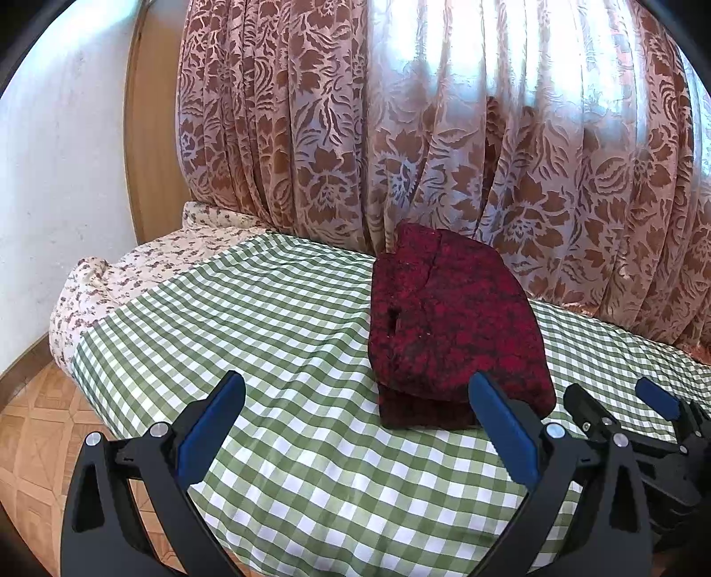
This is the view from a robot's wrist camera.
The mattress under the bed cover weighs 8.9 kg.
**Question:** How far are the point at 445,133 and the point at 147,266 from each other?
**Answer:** roughly 0.735 metres

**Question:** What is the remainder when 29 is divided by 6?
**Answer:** The remainder is 5.

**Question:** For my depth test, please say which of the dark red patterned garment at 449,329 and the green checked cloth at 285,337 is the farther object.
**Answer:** The more distant is the green checked cloth.

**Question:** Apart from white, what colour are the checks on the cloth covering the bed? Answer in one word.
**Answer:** Green

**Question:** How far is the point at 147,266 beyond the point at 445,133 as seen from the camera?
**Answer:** It's 0.152 metres farther away.

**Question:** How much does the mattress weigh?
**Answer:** 8.9 kg

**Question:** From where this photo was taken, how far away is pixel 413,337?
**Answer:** 0.218 metres or so.

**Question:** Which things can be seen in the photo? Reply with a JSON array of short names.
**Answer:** ["patterned curtains", "checked bed cover", "folded dark cloth", "floral fabric", "wall", "wood-patterned floor", "gripper fingers"]

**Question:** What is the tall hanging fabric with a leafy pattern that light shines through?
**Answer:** A curtain

